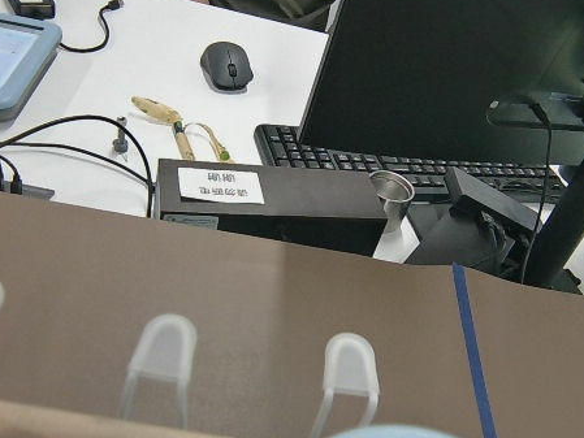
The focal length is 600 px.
[INFO] depth to the surface at (515, 304): 501 mm
[INFO] camera depth of the surface at (497, 319): 484 mm
[INFO] real distance the surface at (298, 322) to the surface at (472, 333): 140 mm
[INFO] the surface at (96, 4) vs the surface at (472, 333) farther: The surface at (96, 4)
[INFO] the surface at (436, 39) camera distance: 495 mm
